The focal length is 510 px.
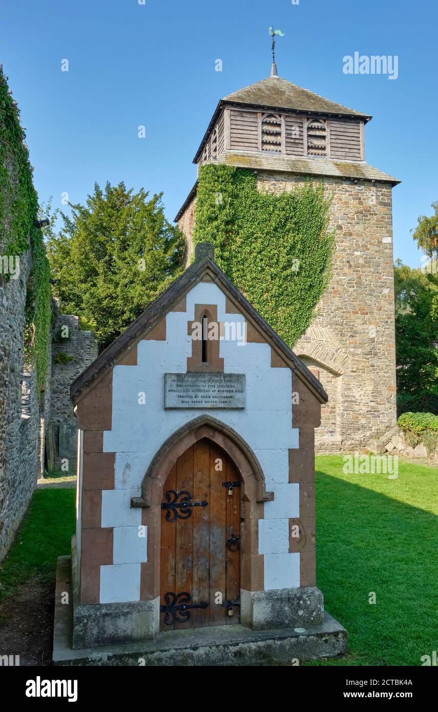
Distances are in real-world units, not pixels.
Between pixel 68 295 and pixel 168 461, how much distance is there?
2262 cm

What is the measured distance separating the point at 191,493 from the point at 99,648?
1729 millimetres

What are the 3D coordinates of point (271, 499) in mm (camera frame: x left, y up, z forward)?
(-576, -1584, 5656)

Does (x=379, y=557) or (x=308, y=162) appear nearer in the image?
(x=379, y=557)

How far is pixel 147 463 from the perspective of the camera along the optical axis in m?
5.41

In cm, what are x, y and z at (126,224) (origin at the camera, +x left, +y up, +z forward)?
(495, 701, 2738)

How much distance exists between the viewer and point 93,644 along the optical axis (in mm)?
5070

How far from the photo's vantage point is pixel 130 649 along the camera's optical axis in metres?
5.02

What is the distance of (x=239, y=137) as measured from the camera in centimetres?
2047

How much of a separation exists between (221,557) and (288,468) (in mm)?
1242

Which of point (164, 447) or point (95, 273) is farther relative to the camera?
point (95, 273)

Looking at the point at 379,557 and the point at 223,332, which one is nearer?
the point at 223,332

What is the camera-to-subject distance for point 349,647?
5754 mm

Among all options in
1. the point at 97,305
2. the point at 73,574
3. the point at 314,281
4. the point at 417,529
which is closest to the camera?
the point at 73,574

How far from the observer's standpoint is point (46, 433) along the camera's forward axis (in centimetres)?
1594

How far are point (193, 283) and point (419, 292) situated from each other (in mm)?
22782

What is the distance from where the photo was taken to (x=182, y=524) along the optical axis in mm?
5652

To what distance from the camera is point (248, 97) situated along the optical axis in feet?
68.2

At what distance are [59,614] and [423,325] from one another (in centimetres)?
2290

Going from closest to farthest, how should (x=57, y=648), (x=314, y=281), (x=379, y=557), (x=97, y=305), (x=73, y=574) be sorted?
(x=57, y=648), (x=73, y=574), (x=379, y=557), (x=314, y=281), (x=97, y=305)

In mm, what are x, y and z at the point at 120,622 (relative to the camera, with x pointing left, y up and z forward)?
(995, -2684, 5164)

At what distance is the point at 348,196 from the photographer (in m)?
20.8

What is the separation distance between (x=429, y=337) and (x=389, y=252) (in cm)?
604
